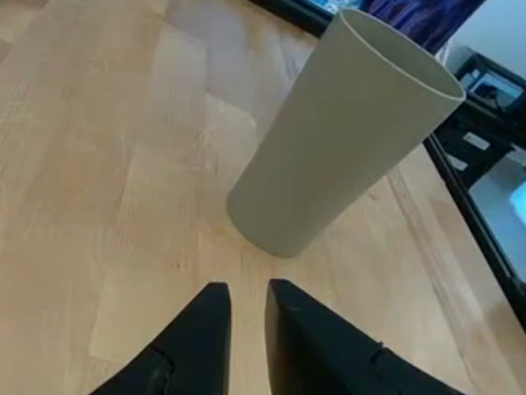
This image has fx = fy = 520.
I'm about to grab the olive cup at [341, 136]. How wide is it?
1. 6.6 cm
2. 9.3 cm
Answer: 1
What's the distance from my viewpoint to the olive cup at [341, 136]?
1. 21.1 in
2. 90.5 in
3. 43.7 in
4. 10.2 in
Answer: 4
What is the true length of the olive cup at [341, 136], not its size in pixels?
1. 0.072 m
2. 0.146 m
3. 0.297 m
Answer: 2
